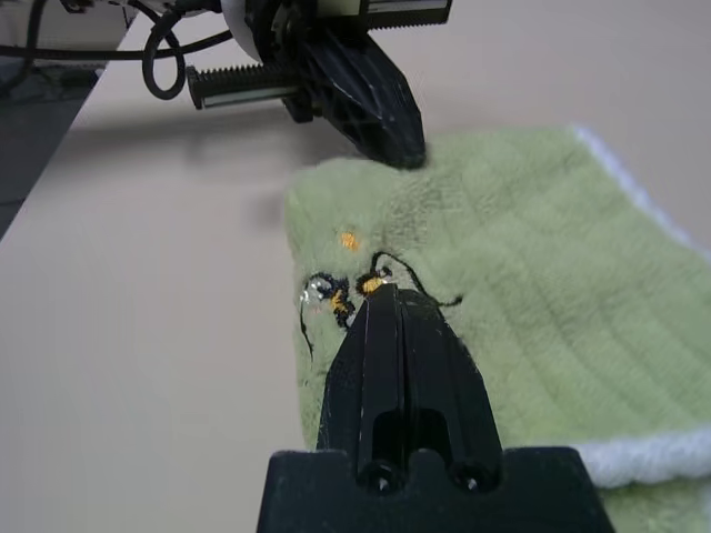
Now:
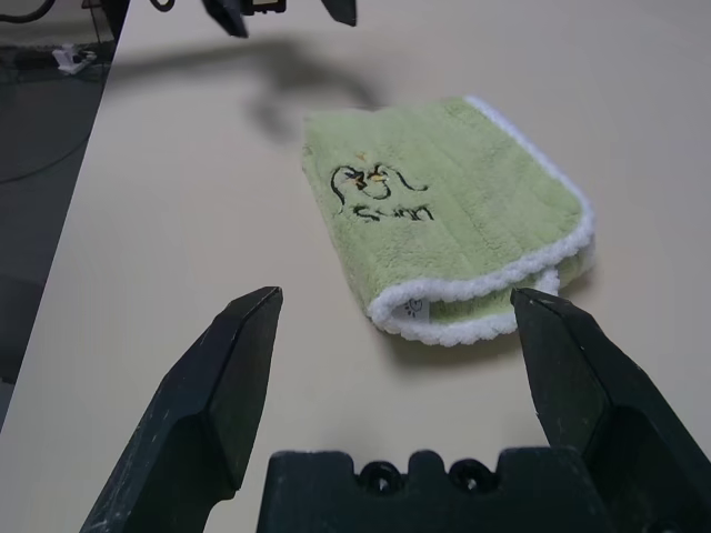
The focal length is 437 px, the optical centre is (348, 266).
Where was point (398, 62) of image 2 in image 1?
[438, 102]
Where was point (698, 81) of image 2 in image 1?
out of view
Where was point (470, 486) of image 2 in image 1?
on the gripper
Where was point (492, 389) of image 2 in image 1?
out of view
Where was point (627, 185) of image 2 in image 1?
out of view
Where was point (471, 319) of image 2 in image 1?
out of view
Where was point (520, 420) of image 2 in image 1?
out of view
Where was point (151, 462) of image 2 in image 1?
on the gripper
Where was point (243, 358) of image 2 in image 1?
on the gripper
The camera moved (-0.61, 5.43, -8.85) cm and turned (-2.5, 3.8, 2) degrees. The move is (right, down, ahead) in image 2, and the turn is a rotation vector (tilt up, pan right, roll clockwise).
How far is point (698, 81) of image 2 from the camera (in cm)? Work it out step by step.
Same point in image 1: out of view, so can't triangulate
Depth by eye ≈ 38.7 cm
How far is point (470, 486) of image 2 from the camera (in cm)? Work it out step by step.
Same point in image 1: it moves with the camera, so can't triangulate
Depth by eye ≈ 6.3 cm
